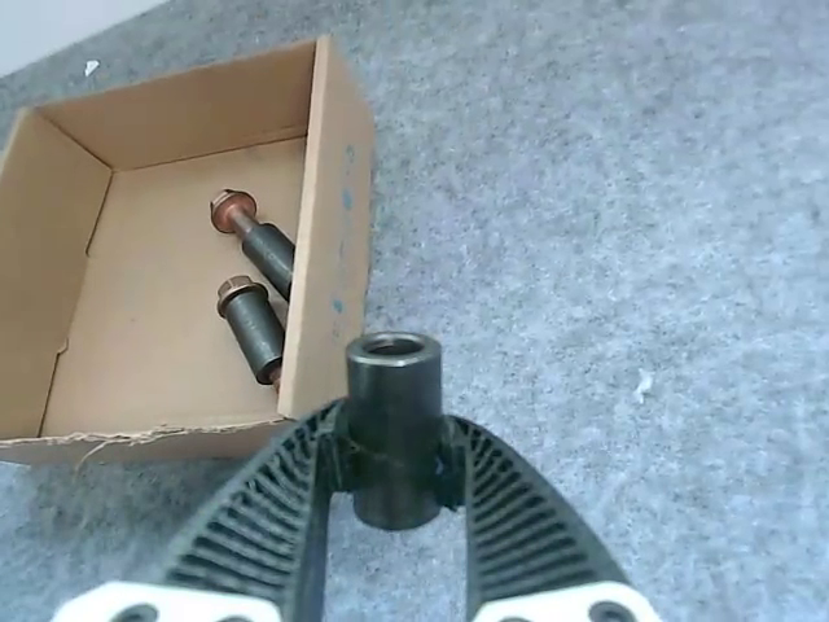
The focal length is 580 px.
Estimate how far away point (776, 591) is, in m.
0.16
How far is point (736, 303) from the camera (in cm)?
19.4
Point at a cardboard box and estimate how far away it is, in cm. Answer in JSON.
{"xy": [122, 366], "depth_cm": 25.4}
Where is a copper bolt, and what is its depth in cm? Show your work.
Pixel: (235, 206)
Opposite edges: (211, 212), (255, 212)
Span in the image = 255 - 211 = 44 px
Physical span ≈ 1.8 cm
Distance from the camera = focal length × physical span / span in the image = 580 × 1.8 / 44 = 23.7 cm
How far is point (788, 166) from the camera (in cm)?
20.7
